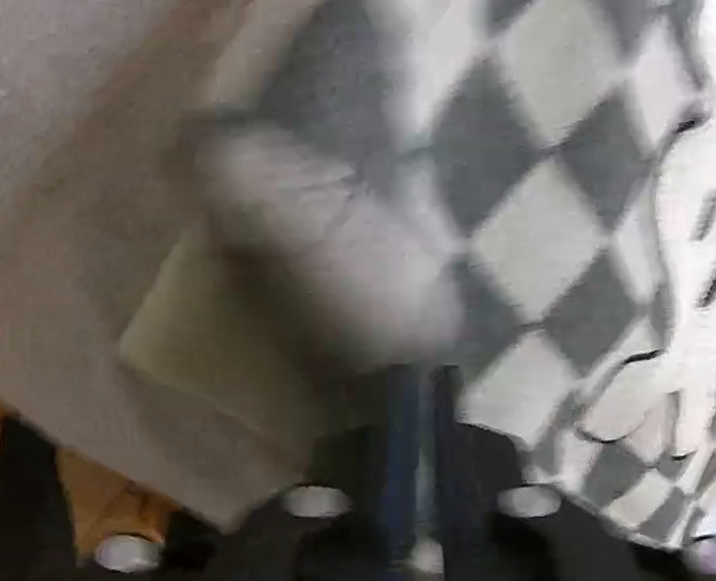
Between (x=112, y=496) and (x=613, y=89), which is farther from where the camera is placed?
(x=112, y=496)

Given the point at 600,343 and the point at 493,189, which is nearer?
the point at 493,189

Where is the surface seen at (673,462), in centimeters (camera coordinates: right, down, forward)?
(21.7, 12.6, 37.1)

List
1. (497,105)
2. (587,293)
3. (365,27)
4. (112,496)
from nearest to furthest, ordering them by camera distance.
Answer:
(365,27) < (497,105) < (587,293) < (112,496)

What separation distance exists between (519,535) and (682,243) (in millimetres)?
259

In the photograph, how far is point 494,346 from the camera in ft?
0.737

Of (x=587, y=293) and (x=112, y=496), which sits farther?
(x=112, y=496)

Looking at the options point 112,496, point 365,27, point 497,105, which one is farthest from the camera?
point 112,496

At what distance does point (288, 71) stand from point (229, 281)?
71 mm

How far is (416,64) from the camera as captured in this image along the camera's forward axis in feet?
0.571

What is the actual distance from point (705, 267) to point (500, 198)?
0.183 meters

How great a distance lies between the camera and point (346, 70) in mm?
164

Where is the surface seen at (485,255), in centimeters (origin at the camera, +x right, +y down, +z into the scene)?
(4.5, -1.2, 21.0)

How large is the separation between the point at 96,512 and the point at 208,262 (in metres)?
0.811

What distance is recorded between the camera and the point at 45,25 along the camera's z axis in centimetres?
15.6

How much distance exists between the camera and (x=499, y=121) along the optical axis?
19.7 centimetres

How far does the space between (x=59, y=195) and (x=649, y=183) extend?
243 millimetres

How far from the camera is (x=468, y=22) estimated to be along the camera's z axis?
178 mm

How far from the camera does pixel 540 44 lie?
19.5cm

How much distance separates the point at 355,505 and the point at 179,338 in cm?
13.1

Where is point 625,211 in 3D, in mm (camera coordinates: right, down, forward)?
(118, -34, 246)

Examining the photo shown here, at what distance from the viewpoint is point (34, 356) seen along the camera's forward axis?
188mm

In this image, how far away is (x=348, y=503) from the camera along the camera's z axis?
0.281 feet
